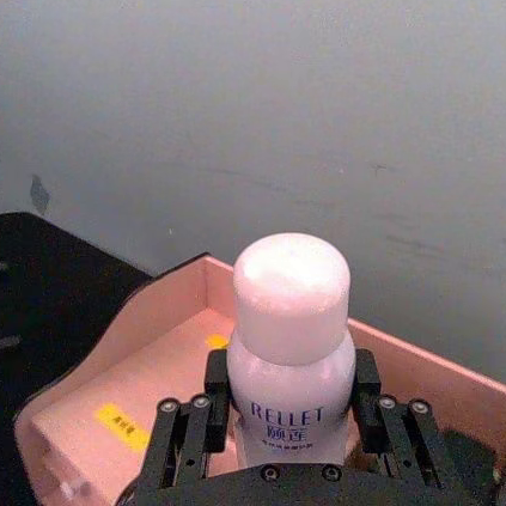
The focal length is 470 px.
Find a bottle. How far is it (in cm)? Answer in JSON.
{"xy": [291, 345], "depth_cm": 12.6}
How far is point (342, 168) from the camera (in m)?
0.411
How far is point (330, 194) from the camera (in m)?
0.429
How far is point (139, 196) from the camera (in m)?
0.616
